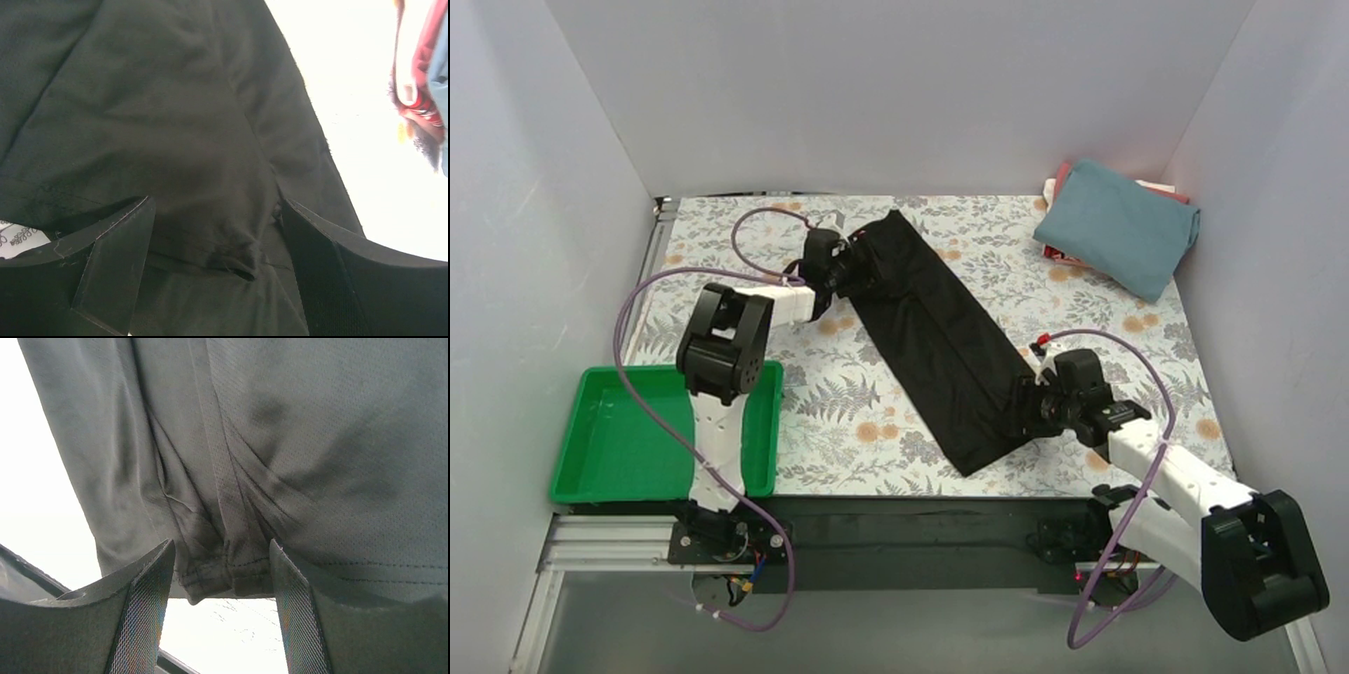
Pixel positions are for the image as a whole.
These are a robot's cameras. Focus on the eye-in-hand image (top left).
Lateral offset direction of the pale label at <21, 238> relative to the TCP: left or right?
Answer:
Left, judging by the image.
